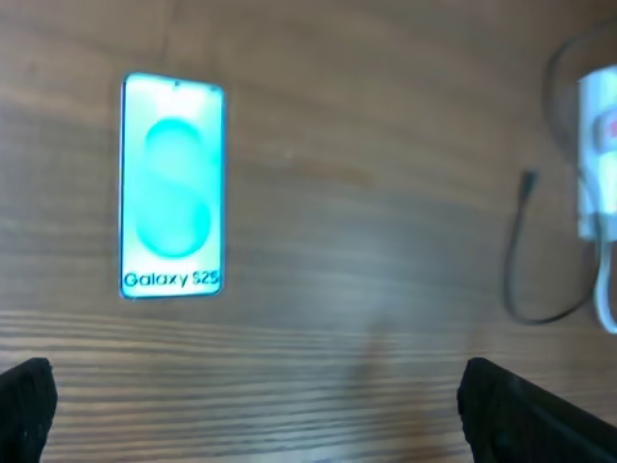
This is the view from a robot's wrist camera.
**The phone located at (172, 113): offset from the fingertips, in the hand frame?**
left by 5.9 cm; up by 2.1 cm; forward by 21.5 cm

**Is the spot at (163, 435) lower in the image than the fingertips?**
yes

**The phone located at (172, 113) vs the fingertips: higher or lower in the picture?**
higher

